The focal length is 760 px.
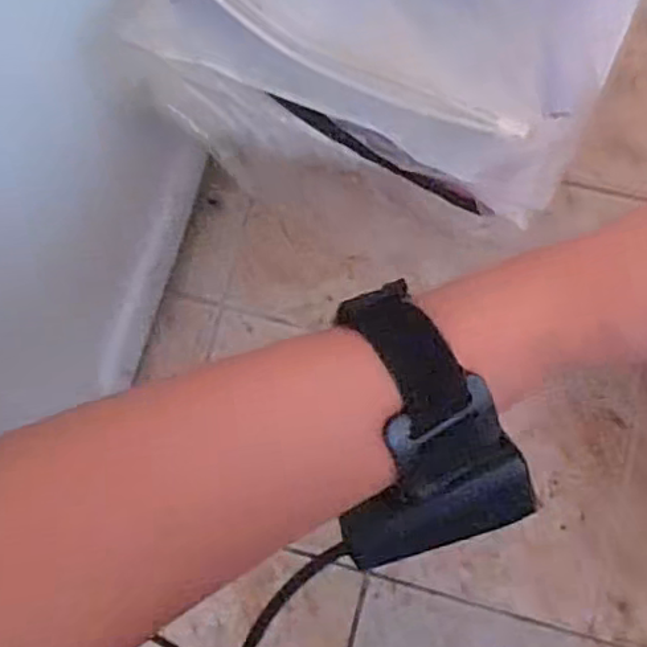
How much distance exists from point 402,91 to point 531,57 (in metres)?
0.062

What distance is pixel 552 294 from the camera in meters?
0.233

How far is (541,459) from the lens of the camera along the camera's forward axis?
522 millimetres

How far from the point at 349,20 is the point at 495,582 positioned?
38.6 cm

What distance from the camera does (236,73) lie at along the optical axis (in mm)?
338

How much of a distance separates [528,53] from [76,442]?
226 mm

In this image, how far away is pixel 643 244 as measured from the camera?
22.7 centimetres

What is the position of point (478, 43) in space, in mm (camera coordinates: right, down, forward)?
(64, -116, 304)

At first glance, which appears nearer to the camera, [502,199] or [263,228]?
[502,199]

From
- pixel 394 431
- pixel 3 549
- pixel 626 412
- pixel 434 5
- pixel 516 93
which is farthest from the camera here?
pixel 626 412

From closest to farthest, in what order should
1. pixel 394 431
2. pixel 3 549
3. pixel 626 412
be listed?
pixel 3 549 → pixel 394 431 → pixel 626 412

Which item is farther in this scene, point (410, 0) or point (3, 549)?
point (410, 0)

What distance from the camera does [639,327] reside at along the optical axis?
0.747 feet

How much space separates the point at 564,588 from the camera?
1.715 feet

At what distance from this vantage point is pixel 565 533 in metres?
0.523

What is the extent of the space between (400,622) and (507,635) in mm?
72

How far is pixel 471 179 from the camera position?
0.329m

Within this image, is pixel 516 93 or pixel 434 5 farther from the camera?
pixel 434 5

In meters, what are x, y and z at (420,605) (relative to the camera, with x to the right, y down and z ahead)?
(0.067, 0.189, 0.534)

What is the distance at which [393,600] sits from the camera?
0.536m

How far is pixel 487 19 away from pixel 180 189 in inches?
10.98

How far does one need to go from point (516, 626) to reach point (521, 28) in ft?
1.290

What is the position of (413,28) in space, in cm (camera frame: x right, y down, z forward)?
(3.8, -12.5, 31.2)
